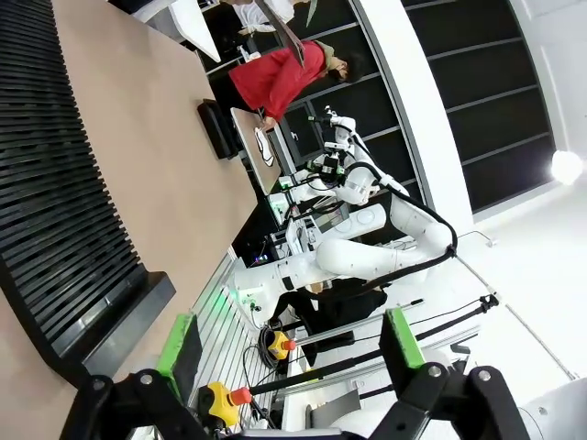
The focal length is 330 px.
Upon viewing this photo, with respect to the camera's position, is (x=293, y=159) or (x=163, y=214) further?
(x=293, y=159)

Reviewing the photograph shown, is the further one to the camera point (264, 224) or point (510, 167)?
point (510, 167)

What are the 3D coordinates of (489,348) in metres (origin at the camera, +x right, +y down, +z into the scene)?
(1.936, 1.224, 2.730)

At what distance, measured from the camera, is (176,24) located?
3.296 feet

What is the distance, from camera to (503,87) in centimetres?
438.7

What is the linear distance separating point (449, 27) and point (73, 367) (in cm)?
571.0

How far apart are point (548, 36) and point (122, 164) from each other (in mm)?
5969

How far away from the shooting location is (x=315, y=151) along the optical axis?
507.5 cm

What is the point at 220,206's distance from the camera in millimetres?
784

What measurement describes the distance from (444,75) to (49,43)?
5344mm

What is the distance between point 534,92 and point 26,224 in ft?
21.16

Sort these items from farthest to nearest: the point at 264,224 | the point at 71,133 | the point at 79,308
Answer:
the point at 264,224, the point at 71,133, the point at 79,308

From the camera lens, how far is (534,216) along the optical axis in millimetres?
4327

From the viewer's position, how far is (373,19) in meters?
4.12

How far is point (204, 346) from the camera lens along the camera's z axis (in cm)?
75.0

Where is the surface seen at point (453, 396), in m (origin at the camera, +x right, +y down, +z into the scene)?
(0.055, 0.059, 0.094)

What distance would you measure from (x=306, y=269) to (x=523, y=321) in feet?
9.74

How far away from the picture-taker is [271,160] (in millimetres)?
2716

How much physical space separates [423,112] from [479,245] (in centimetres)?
215.7

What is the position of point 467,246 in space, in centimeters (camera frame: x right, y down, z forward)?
(265.4, 32.3, 459.8)

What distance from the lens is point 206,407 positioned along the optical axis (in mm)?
589

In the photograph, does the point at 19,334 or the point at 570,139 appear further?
the point at 570,139

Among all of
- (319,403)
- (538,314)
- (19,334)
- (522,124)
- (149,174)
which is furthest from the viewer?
(522,124)
